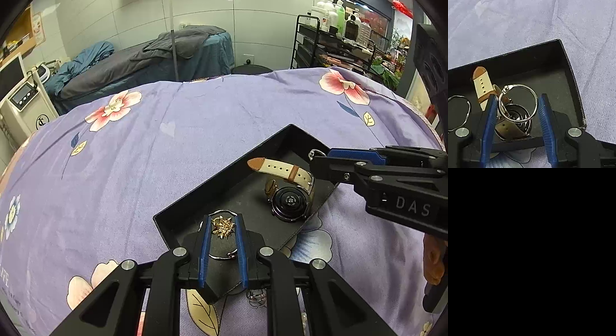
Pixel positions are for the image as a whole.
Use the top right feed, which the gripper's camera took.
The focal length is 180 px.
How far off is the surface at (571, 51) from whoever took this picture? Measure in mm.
211 mm
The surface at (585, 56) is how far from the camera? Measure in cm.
20.3 cm
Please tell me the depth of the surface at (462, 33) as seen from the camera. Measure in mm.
275 mm
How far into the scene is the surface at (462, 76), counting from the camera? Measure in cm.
20.3 cm
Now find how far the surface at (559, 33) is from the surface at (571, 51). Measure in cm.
3.5 cm
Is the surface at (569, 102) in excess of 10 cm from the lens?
yes
